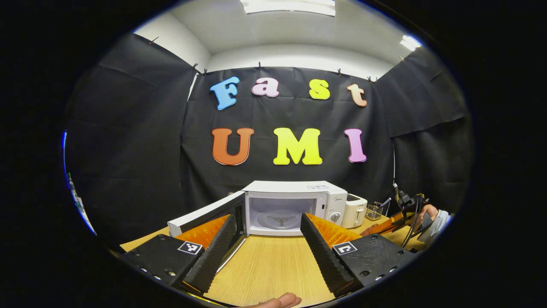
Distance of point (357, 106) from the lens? about 92.7 cm
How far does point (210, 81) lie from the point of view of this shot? about 96.5 cm
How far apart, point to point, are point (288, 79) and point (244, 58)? about 58.4 cm
